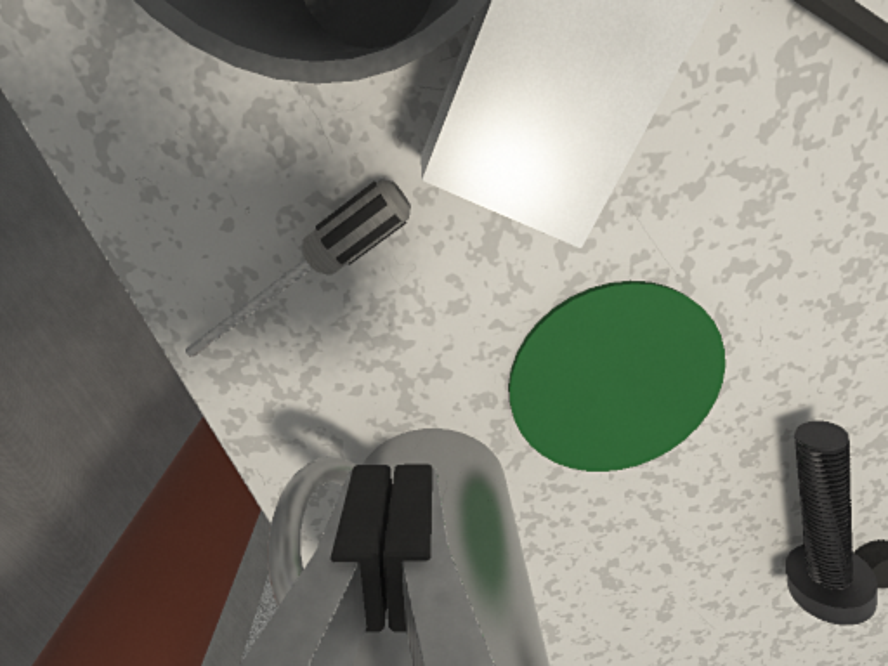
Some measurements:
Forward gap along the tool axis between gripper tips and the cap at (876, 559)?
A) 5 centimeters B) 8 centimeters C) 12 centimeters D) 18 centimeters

C

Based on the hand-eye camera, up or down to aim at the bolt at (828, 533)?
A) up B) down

B

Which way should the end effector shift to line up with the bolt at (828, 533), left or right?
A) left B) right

B

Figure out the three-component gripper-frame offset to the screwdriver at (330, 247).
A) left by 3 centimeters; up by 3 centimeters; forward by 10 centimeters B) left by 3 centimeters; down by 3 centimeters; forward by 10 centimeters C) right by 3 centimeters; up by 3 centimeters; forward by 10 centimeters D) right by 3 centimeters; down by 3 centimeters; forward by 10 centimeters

A

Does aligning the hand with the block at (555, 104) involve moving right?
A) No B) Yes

B

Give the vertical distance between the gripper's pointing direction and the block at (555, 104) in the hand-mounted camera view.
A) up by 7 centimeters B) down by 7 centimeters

A

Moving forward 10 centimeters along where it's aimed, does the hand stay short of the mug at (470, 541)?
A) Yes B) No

B

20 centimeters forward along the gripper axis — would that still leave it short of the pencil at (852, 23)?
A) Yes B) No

B

